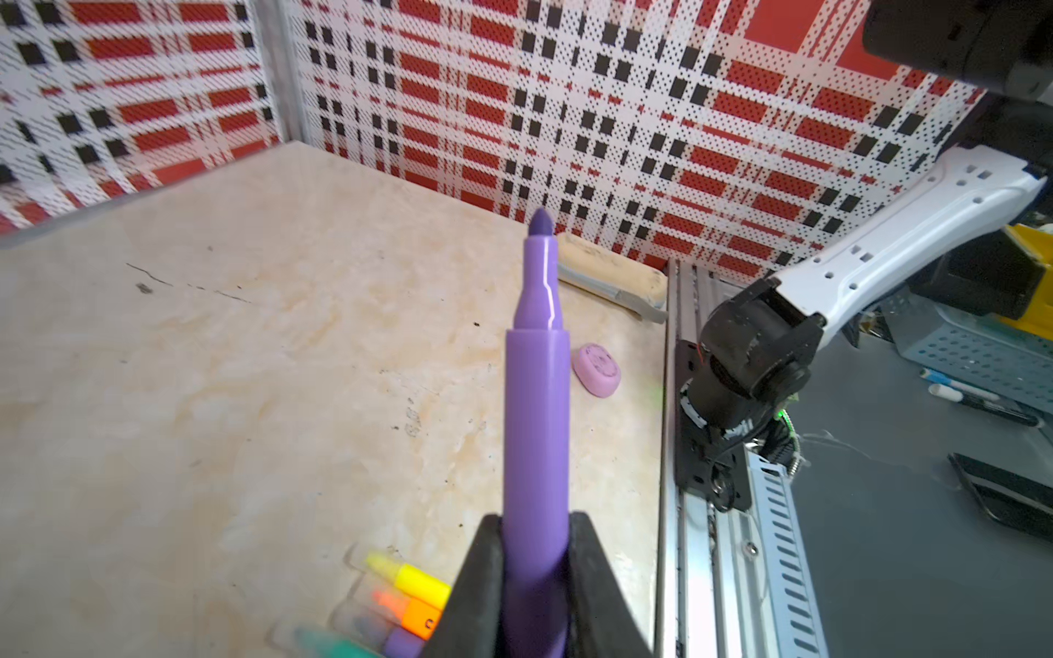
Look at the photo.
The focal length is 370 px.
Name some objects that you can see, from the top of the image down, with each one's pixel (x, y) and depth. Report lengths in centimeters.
1. pink oval object: [598, 371], 39.3 cm
2. yellow highlighter: [407, 579], 25.0 cm
3. orange highlighter: [417, 617], 23.7 cm

